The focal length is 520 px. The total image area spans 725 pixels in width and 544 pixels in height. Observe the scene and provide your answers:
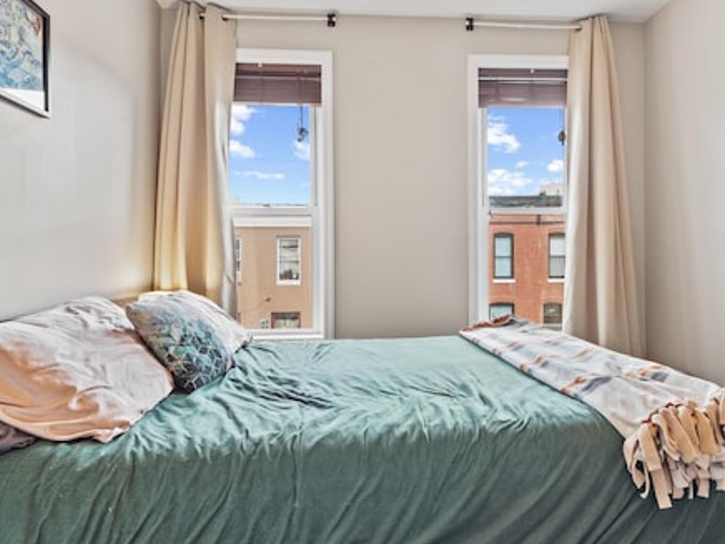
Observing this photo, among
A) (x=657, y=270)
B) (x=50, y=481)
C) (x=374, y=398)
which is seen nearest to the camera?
(x=50, y=481)

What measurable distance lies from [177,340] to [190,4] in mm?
2155

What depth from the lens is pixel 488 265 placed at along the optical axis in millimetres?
3151

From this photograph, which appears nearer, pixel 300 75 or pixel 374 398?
pixel 374 398

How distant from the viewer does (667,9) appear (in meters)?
2.81

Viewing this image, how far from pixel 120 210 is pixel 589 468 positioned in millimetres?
2314

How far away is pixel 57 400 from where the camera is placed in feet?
4.06

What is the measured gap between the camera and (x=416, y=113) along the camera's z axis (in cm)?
310

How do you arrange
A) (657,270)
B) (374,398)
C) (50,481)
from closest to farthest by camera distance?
1. (50,481)
2. (374,398)
3. (657,270)

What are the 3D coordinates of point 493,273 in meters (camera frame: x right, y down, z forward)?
(0.82, 0.01, 3.17)

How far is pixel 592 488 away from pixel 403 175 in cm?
227

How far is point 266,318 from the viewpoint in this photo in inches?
127

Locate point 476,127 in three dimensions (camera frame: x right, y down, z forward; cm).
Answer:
(70, -88, 312)

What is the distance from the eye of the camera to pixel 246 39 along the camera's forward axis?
3.11 meters

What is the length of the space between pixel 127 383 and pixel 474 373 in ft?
3.45

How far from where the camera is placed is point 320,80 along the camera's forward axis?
3.13 meters

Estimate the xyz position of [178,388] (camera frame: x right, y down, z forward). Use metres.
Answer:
(-0.55, 0.35, 1.67)

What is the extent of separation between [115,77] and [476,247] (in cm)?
205

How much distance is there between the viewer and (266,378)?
1821 millimetres

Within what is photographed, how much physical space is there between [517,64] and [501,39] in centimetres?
18

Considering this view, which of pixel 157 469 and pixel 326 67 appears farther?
pixel 326 67

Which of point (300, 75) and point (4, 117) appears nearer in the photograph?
point (4, 117)

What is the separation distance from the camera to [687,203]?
2659 mm
